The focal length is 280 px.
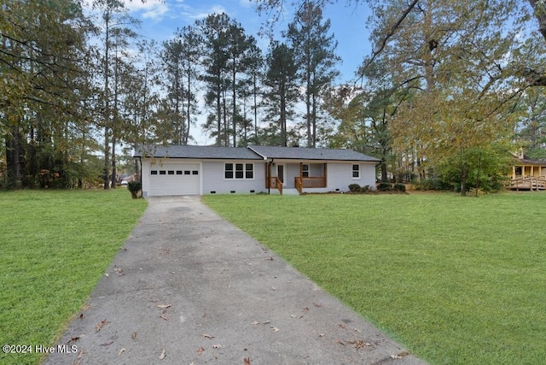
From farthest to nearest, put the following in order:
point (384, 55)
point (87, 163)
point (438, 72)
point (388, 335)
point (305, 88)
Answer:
point (305, 88), point (87, 163), point (384, 55), point (438, 72), point (388, 335)

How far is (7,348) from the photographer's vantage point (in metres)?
2.27

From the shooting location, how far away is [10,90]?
3197 mm

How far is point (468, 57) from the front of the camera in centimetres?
492

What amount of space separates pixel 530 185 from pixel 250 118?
81.8 ft

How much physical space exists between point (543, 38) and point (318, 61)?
22134 mm

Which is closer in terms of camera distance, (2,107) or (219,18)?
(2,107)

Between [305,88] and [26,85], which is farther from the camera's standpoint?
[305,88]

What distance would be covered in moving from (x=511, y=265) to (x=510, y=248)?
1.27 meters

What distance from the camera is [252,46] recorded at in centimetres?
2725

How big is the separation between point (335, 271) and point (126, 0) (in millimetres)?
5169

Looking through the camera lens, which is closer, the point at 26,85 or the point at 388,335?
the point at 388,335

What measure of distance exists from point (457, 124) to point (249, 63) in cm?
2535

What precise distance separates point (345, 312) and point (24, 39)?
613 centimetres

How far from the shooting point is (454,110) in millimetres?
4969

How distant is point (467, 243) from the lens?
5.86 metres

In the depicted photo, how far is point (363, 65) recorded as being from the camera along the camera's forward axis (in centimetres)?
623

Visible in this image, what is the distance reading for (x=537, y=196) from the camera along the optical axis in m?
15.9

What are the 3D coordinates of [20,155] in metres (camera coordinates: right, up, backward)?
(-17.65, 1.91, -19.84)

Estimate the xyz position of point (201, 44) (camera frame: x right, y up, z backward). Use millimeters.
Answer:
(-6815, 13140, -27109)

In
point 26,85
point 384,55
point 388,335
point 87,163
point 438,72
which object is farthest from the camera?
point 87,163

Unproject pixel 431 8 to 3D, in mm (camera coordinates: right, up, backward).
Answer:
(3082, 3373, -5520)

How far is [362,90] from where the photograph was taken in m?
6.96
